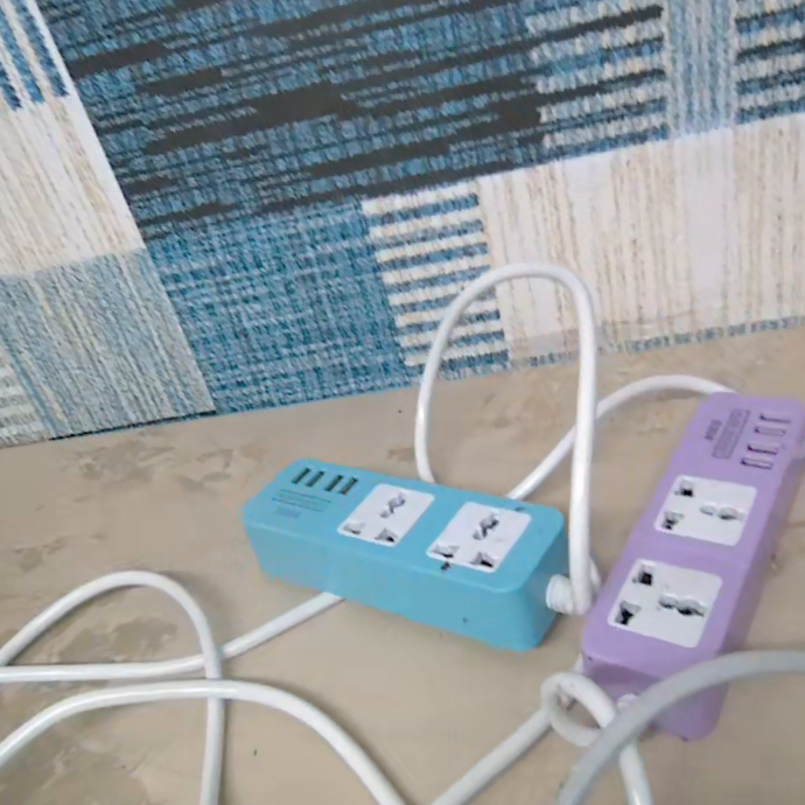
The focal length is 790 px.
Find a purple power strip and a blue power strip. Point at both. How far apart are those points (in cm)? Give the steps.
Purple power strip: pixel (674, 609), depth ~ 28.9 cm
Blue power strip: pixel (441, 555), depth ~ 32.6 cm
Gap in the image plane ~ 8.9 cm
Depth gap = 32.6 - 28.9 = 3.7 cm
Distance = sqrt(gap in the image plane**2 + depth gap**2) = sqrt(8.9**2 + 3.7**2) = 9.6 cm
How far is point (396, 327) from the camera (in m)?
0.51
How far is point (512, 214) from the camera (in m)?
0.46
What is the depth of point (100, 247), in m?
0.50
